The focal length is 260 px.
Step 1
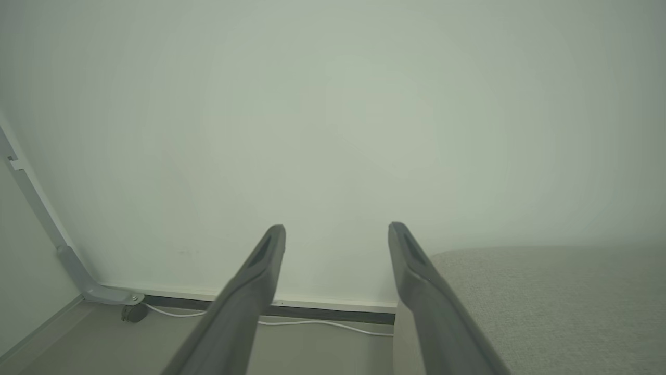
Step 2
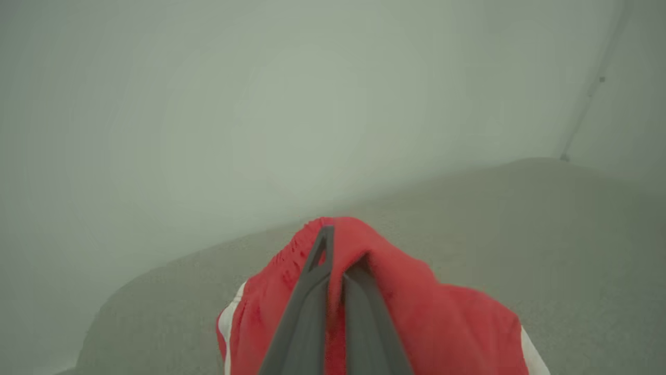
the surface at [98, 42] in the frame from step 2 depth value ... 0.247 m
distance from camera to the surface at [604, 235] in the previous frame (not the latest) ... 0.504 m
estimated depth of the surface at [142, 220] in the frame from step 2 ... 0.364 m
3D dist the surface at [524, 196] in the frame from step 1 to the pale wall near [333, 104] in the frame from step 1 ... 0.411 m
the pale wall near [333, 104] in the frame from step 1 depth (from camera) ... 0.472 m
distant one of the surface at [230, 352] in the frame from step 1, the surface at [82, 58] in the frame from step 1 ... the surface at [82, 58] in the frame from step 1
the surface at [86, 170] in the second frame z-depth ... 0.303 m
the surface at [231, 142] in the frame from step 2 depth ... 0.351 m
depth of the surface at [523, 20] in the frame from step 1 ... 0.370 m
